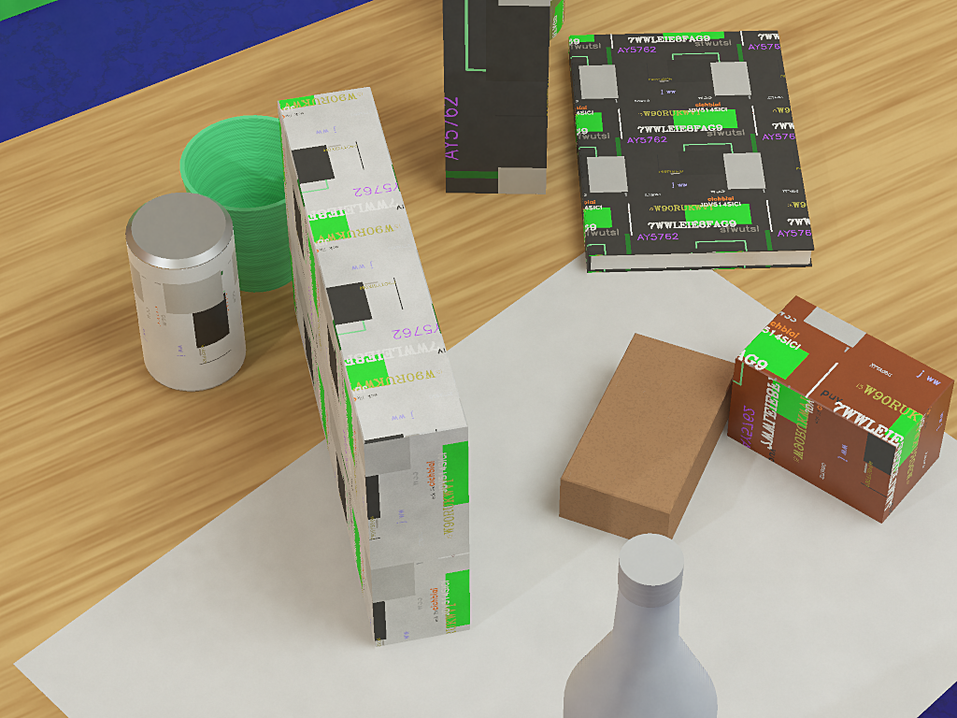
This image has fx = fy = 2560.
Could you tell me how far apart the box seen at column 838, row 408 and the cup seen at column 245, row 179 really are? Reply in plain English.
I'd say 0.4 metres.
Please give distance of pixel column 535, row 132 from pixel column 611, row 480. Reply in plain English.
Estimated: 0.3 metres.
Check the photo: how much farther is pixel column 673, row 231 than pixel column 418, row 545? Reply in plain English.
Just about 0.3 metres.
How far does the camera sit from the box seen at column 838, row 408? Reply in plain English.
Depth: 1.5 metres.
